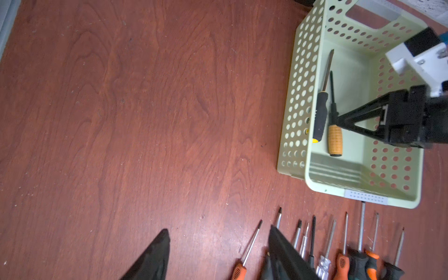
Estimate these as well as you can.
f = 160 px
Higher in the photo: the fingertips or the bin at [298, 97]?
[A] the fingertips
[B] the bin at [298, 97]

[B] the bin at [298, 97]

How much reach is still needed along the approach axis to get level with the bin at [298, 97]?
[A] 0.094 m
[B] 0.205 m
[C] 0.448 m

[B] 0.205 m

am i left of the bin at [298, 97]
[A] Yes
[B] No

[A] Yes

